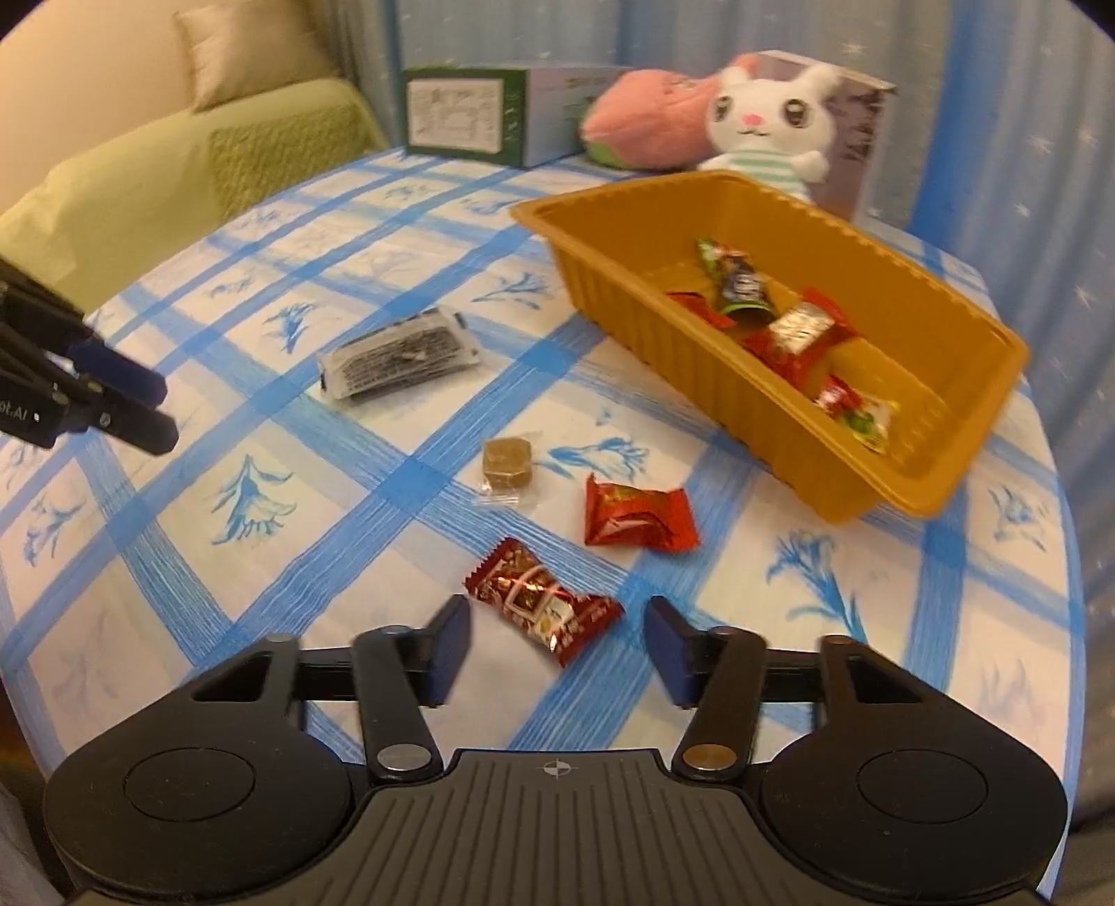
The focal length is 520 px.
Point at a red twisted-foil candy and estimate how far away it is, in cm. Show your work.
Pixel: (513, 580)
Endpoints: (489, 555), (594, 637)
Apparent span = √((594 − 489)² + (637 − 555)²) = 133 px
Real span ≈ 4.9 cm
Distance = focal length × real span ÷ apparent span = 520 × 4.9 ÷ 133 = 19.2 cm
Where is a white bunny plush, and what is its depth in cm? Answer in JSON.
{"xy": [772, 130], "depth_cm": 34.5}
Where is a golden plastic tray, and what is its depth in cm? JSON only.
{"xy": [931, 353], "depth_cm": 26.9}
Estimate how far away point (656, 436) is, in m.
0.251
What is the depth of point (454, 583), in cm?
19.8
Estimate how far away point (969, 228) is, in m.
0.466
